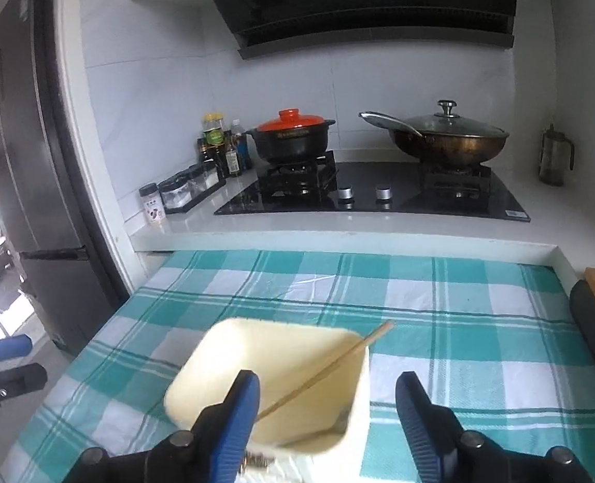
The range from the camera to the point at (433, 308) is 17.9 in.
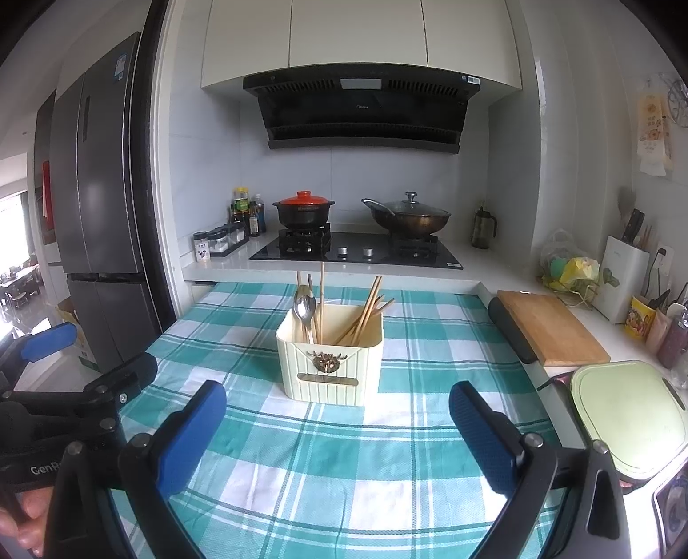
The range from the camera to the point at (250, 460) is 12.2 in.
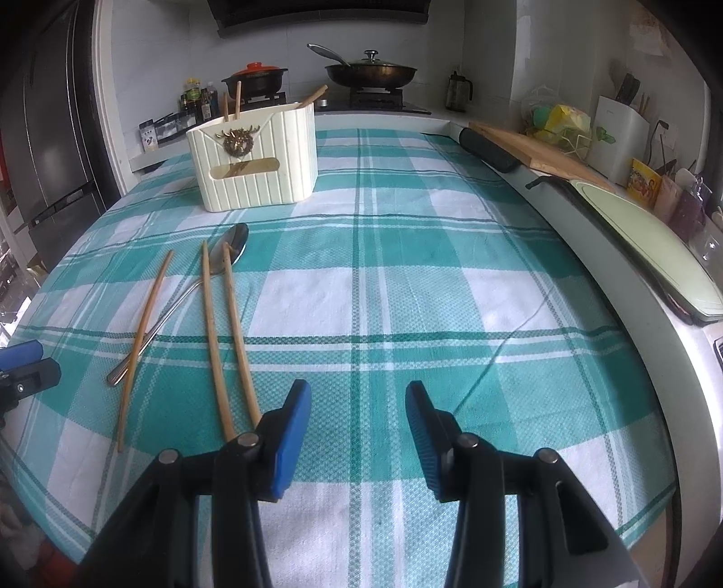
The range from the camera to the point at (417, 202) is 13.2 in.
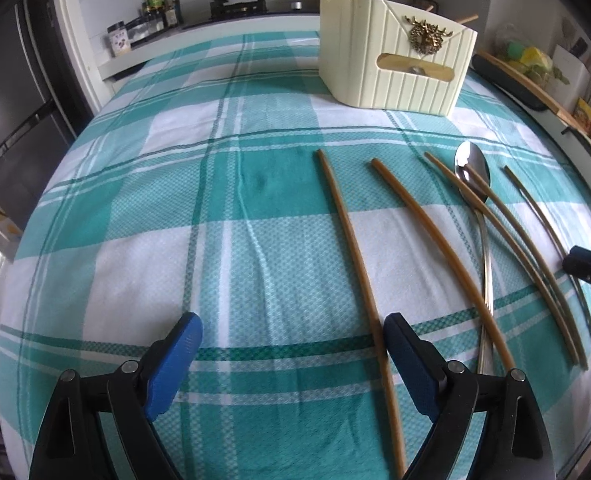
The range from the camera to the point at (141, 303) is 4.7 in.
